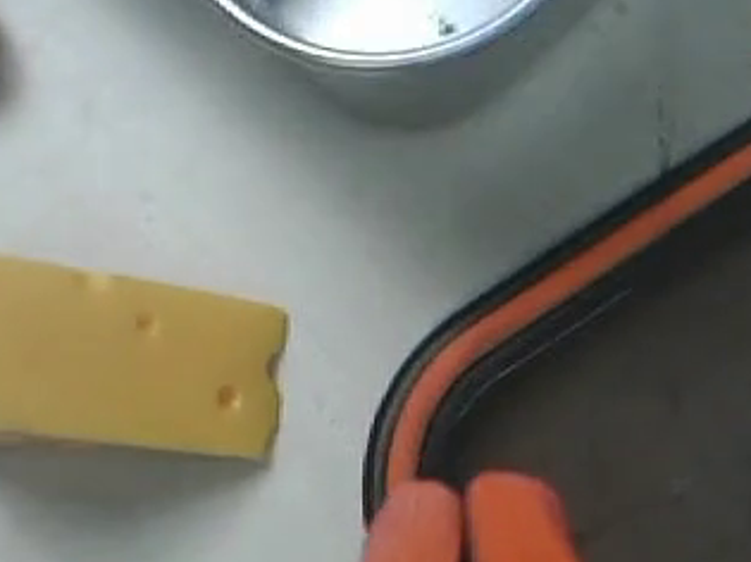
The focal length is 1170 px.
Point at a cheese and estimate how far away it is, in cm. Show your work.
Pixel: (101, 358)
Edges: (87, 444), (105, 271)
Apparent span = √((105 − 87)² + (444 − 271)²) = 174 px
Physical span ≈ 3.3 cm
Distance = focal length × physical span ÷ apparent span = 1170 × 3.3 ÷ 174 = 22.2 cm
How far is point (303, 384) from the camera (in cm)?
24.9
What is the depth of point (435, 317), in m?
0.251
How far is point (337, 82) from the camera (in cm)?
22.7
